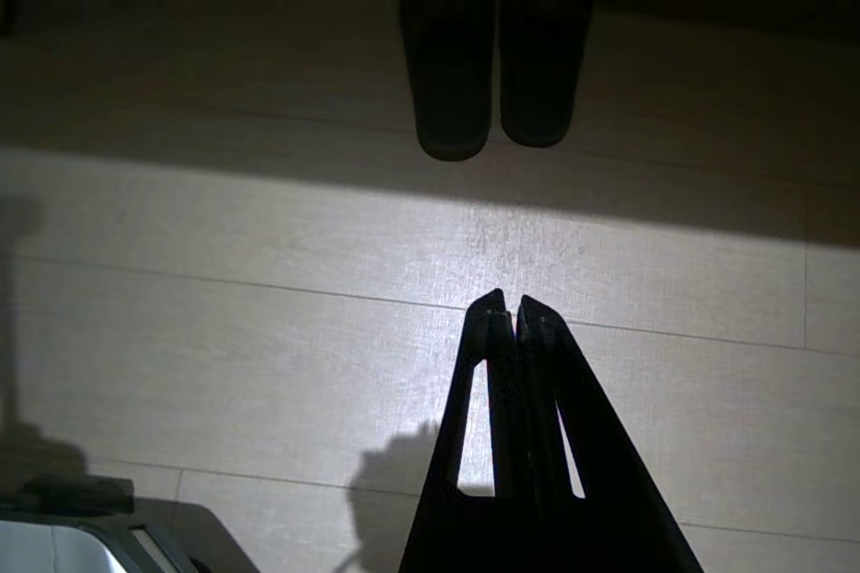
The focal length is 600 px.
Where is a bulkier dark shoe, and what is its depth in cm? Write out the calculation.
Pixel: (446, 26)
Edge pixels: (409, 79), (490, 79)
Apparent size = 490 - 409 = 81 px
Real size ≈ 9.1 cm
Distance = focal length · real size / apparent size = 600 · 9.1 / 81 = 67.4 cm
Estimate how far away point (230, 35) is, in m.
0.679
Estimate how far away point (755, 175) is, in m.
0.676
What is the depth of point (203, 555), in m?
0.581
